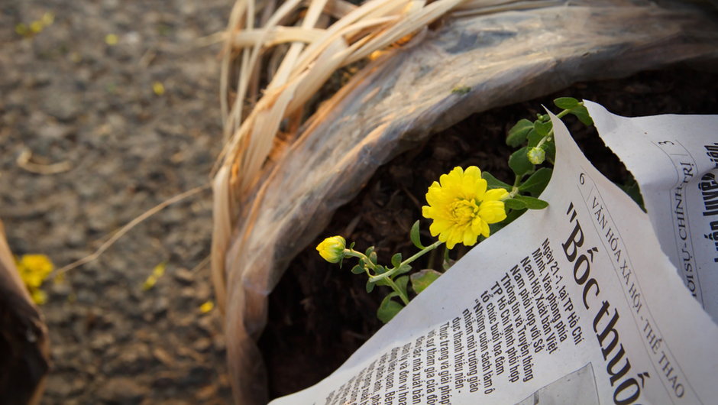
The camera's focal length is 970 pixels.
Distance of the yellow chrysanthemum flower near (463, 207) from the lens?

approx. 0.359 metres

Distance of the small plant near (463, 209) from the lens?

approx. 0.359 metres

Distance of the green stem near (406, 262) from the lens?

approx. 0.376 metres

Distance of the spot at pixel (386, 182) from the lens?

approx. 0.460 metres

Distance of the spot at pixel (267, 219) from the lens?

approx. 0.452 metres

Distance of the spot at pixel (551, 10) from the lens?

approx. 0.444 metres

